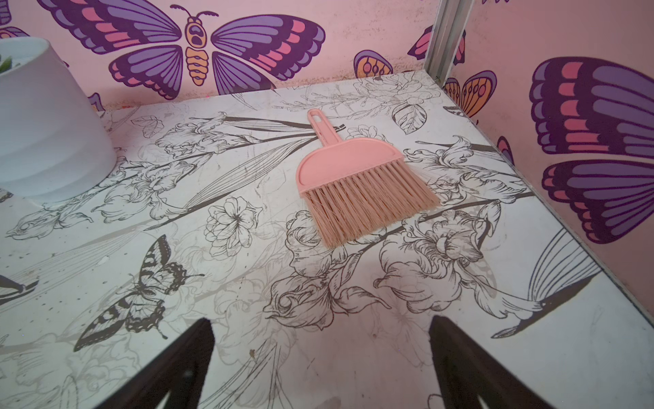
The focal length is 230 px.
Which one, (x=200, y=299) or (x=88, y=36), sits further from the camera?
(x=88, y=36)

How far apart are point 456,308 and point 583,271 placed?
0.349 ft

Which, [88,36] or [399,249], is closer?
[399,249]

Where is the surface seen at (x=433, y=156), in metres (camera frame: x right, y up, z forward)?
(0.127, 0.047, 0.259)

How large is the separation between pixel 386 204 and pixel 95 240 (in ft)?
0.917

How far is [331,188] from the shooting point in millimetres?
231

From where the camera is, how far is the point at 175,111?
0.351 metres

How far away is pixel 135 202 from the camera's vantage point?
0.245 m

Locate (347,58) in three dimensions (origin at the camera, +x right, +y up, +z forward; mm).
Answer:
(45, 226, 392)

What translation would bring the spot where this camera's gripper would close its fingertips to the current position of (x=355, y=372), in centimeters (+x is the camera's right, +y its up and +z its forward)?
(2.1, -5.2, 5.2)

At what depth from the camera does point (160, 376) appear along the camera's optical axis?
0.067m

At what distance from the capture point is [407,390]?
5.53 inches

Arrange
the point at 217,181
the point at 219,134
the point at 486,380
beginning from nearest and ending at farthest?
1. the point at 486,380
2. the point at 217,181
3. the point at 219,134

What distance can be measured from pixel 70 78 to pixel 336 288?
0.316m

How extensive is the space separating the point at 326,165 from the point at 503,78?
26.2 cm

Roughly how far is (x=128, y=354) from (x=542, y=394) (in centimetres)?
26.7

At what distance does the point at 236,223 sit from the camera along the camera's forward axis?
22.2 centimetres

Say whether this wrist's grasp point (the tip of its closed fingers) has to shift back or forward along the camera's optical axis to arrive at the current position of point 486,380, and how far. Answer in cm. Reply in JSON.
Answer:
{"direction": "back", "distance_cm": 2.9}

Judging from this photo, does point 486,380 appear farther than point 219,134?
No

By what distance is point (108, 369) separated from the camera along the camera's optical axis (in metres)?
0.156

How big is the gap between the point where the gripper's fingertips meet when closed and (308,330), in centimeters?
7.7

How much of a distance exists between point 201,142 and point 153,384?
285 millimetres

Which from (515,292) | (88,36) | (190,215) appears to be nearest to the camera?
(515,292)

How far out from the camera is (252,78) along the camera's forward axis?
396 mm

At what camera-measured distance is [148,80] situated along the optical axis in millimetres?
379

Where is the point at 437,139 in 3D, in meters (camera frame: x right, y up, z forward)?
(0.139, 0.068, 0.275)

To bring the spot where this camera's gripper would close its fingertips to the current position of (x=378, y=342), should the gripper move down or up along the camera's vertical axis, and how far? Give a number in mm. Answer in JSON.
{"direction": "down", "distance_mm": 39}
